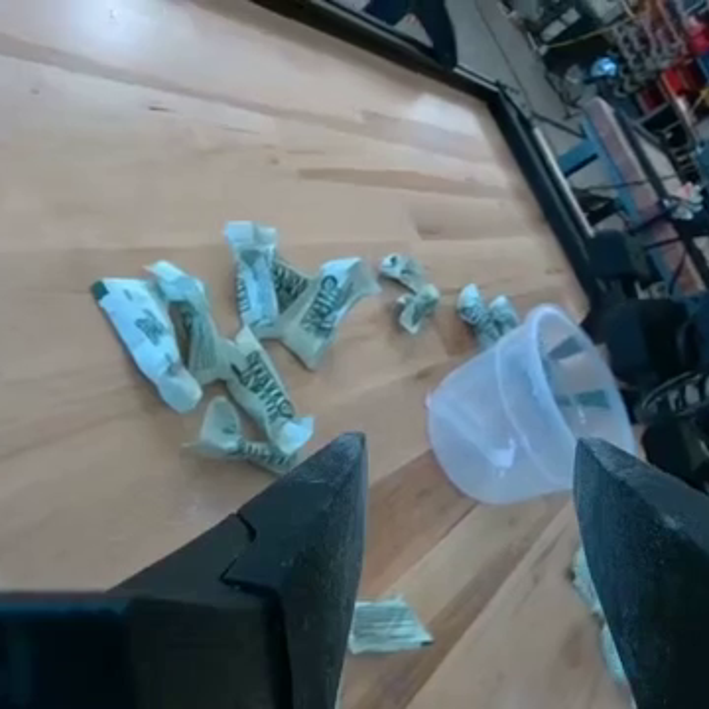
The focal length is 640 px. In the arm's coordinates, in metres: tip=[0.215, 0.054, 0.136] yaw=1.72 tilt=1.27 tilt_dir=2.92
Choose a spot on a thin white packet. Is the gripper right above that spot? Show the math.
Thin white packet: at (253, 383)
Spot straight below the gripper: (56, 658)
Offset right in the image ≈ 0.033 m
Offset up in the image ≈ 0.117 m
Image right, in the arm's axes = (cos(yaw), sin(yaw)) = (cos(1.72), sin(1.72)) = (-0.149, 0.989)
Image up, in the arm's axes = (-sin(yaw), cos(yaw)) = (-0.989, -0.149)
Move = offset right × image right + offset up × image up = 0.033 × (-0.149, 0.989) + 0.117 × (-0.989, -0.149) = (-0.121, 0.015) m
Goal = tip + move = (0.215, 0.054) + (-0.121, 0.015) = (0.094, 0.069) m
Distance to move = √((-0.121)² + 0.015²) = 0.122 m
Lined up (within 0.02 m)? 0.122 ≥ 0.02, so no
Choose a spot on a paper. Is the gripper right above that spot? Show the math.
Paper: at (127, 296)
Spot straight below the gripper: (56, 658)
Offset right in the image ≈ -0.028 m (measured parallel to the ground, though from here the point appears right of the landing spot)
Offset up in the image ≈ 0.122 m
Image right, in the arm's axes = (cos(yaw), sin(yaw)) = (cos(1.72), sin(1.72)) = (-0.149, 0.989)
Image up, in the arm's axes = (-sin(yaw), cos(yaw)) = (-0.989, -0.149)
Move = offset right × image right + offset up × image up = -0.028 × (-0.149, 0.989) + 0.122 × (-0.989, -0.149) = (-0.116, -0.046) m
Goal = tip + move = (0.215, 0.054) + (-0.116, -0.046) = (0.099, 0.008) m
Distance to move = √((-0.116)² + (-0.046)²) = 0.125 m
Lined up (within 0.02 m)? 0.125 ≥ 0.02, so no
